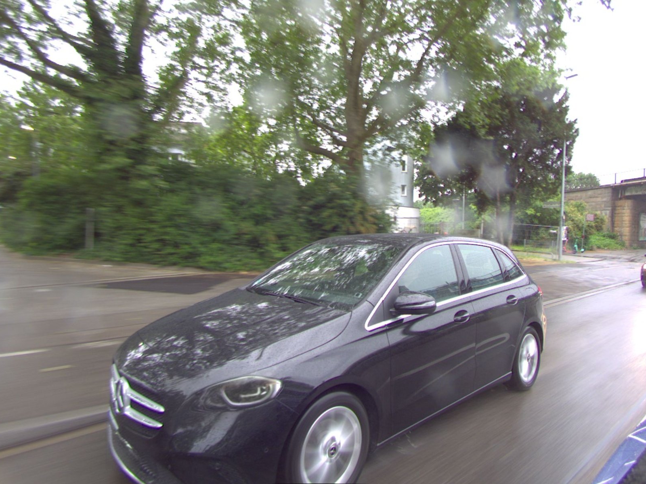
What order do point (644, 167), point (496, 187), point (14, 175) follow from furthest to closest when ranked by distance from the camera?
point (644, 167), point (496, 187), point (14, 175)

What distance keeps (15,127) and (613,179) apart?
49047 mm

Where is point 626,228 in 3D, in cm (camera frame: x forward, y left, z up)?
(3924, -2953, 121)

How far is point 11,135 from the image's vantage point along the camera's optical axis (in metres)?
18.9

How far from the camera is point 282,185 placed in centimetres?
1645

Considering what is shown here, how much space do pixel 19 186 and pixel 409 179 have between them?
39.7 m

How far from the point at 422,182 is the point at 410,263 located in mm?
45475

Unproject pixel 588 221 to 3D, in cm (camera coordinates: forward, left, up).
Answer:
(3292, -2170, 163)

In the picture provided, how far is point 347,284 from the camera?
14.8 ft

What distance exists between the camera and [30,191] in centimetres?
1641

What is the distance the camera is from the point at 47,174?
58.7ft

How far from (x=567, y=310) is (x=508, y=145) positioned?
1857 cm

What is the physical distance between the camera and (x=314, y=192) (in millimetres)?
15585

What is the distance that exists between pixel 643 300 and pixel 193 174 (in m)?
15.4

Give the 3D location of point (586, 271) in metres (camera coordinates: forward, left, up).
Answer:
(16.25, -10.62, -1.15)

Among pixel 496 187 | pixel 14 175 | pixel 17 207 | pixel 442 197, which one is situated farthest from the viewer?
pixel 442 197

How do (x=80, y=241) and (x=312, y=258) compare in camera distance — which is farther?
(x=80, y=241)

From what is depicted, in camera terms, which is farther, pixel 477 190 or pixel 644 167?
pixel 644 167

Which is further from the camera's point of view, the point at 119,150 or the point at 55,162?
the point at 55,162

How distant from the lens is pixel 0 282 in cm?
1005

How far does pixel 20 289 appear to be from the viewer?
351 inches

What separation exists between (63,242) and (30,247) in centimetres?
128

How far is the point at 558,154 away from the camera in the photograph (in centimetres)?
2314
